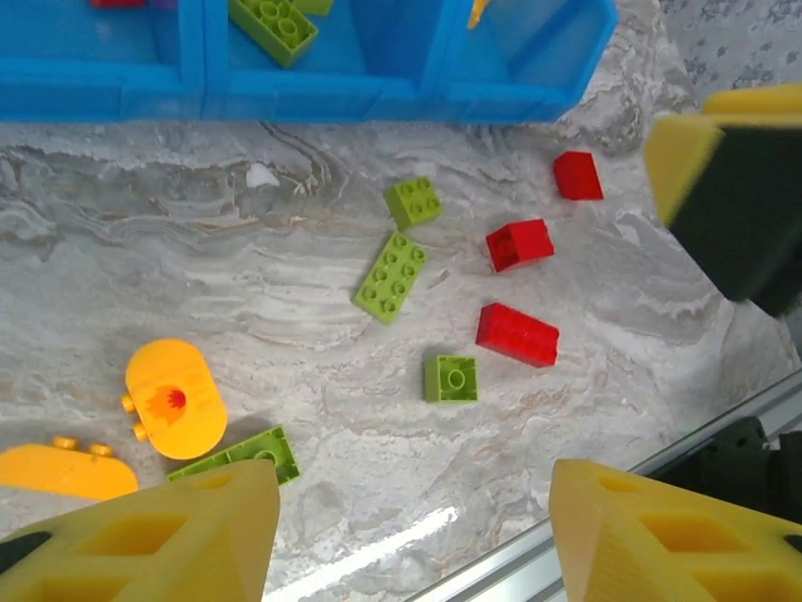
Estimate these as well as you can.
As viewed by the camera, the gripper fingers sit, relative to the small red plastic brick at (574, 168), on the left.
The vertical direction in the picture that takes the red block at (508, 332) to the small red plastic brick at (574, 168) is up.
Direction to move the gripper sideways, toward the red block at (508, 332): right.
